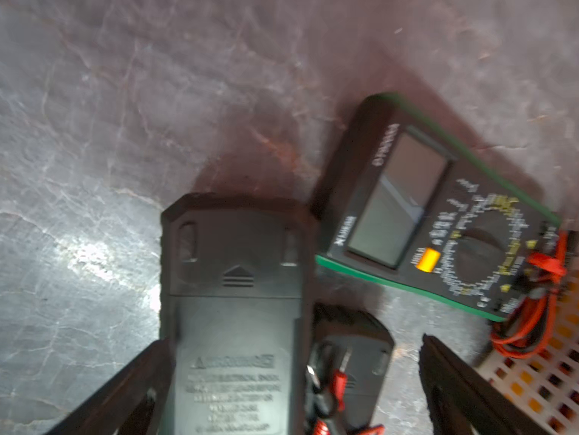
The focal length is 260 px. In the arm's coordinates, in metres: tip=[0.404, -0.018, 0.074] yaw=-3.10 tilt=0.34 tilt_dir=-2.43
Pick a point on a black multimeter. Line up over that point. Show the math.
Black multimeter: pixel (236, 296)
Where the gripper would land: (287, 327)
Error right in the image: about -0.020 m
Error up in the image: about 0.014 m
Image right, in the arm's axes = (cos(yaw), sin(yaw)) = (cos(-3.10), sin(-3.10)) = (-0.999, -0.042)
Image up, in the arm's axes = (-sin(yaw), cos(yaw)) = (0.042, -0.999)
Move = error right * image right + error up * image up = -0.020 * (-0.999, -0.042) + 0.014 * (0.042, -0.999) = (0.021, -0.013) m
Target = tip + move = (0.404, -0.018) + (0.021, -0.013) = (0.425, -0.031) m
Length of the move = sqrt(0.021^2 + (-0.013)^2) = 0.025 m
Lined up before moving (within 0.02 m)? 0.025 >= 0.02, so no
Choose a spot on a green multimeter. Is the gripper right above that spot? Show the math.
Green multimeter: pixel (425, 217)
Where the gripper would land: (287, 327)
Error right in the image: about 0.082 m
Error up in the image: about 0.032 m
Image right, in the arm's axes = (cos(yaw), sin(yaw)) = (cos(-3.10), sin(-3.10)) = (-0.999, -0.042)
Image up, in the arm's axes = (-sin(yaw), cos(yaw)) = (0.042, -0.999)
Move = error right * image right + error up * image up = 0.082 * (-0.999, -0.042) + 0.032 * (0.042, -0.999) = (-0.081, -0.035) m
Target = tip + move = (0.404, -0.018) + (-0.081, -0.035) = (0.323, -0.053) m
Length of the move = sqrt((-0.081)^2 + (-0.035)^2) = 0.088 m
Lined up (within 0.02 m)? 0.088 >= 0.02, so no
